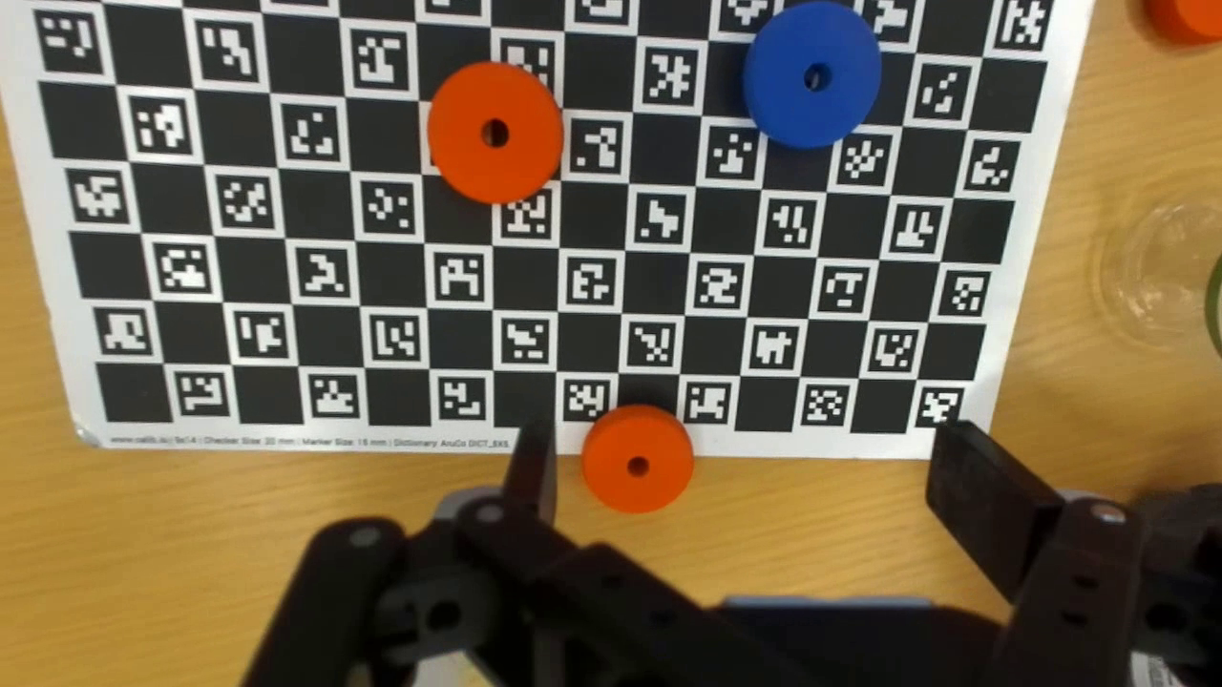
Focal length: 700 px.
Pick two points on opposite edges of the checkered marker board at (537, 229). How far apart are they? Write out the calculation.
True size ≈ 29.9 cm
Edges: (31, 229), (1038, 229)
Size in pixels = 1038 - 31 = 1007 px
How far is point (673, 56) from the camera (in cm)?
19.6
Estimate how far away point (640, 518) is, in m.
0.250
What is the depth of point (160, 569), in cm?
24.3
